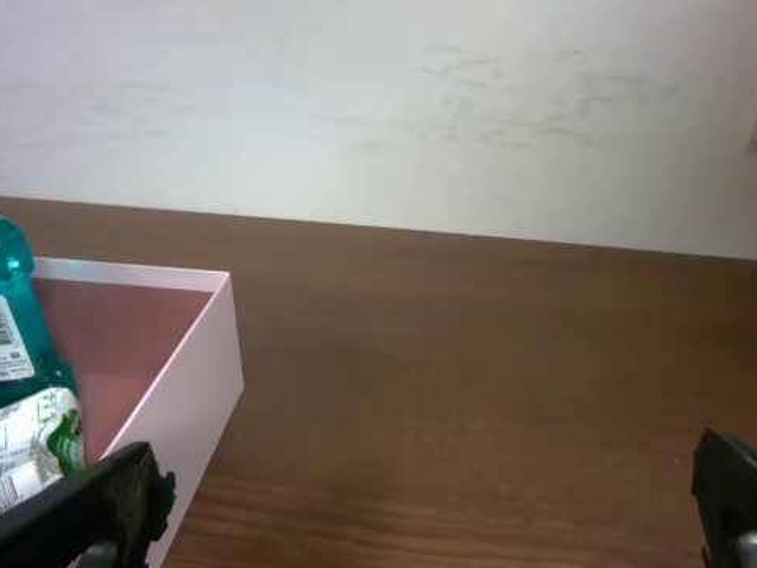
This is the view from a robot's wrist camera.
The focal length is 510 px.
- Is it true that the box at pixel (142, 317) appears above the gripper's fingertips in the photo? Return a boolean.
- True
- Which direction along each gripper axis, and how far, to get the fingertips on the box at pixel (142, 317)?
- Left by 17.3 centimetres, down by 8.8 centimetres, forward by 22.0 centimetres
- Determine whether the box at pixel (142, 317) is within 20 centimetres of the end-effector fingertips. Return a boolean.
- False
